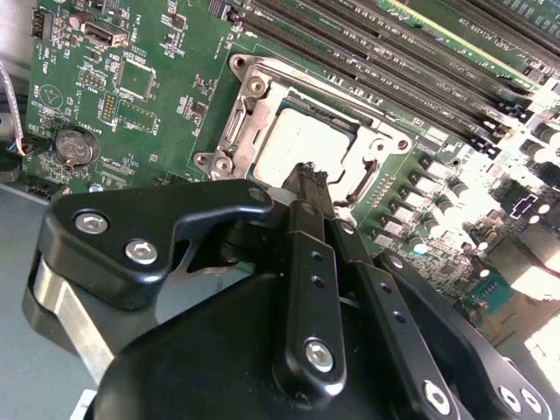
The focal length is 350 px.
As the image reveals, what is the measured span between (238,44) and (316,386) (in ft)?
0.502

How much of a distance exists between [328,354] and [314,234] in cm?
4.7

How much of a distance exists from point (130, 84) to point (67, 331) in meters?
0.140

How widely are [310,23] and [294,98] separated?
34 millimetres

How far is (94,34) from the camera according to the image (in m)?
0.153

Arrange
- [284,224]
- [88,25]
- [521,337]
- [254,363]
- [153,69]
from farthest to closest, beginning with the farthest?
[521,337] → [153,69] → [88,25] → [284,224] → [254,363]

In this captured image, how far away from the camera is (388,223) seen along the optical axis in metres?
0.200

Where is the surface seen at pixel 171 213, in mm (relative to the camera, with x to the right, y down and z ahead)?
(-27, 1, 88)

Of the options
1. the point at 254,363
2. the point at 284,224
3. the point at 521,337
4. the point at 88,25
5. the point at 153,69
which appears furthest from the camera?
the point at 521,337

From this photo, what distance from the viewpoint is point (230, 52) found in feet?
0.544

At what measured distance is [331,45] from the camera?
0.522 ft

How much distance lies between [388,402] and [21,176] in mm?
228

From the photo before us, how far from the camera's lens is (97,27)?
0.151 m

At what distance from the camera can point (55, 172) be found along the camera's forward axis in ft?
0.666

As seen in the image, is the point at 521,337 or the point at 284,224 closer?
the point at 284,224

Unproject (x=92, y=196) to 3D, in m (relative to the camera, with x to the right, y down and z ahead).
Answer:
(-0.043, -0.003, 0.079)

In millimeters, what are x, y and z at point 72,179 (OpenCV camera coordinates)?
(-124, -17, 205)

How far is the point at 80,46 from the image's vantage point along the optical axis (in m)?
0.168

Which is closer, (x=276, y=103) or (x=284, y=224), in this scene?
(x=284, y=224)

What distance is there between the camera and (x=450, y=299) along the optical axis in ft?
0.775

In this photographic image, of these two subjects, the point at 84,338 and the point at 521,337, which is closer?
the point at 84,338

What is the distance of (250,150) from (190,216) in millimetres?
97

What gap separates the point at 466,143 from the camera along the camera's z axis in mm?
178
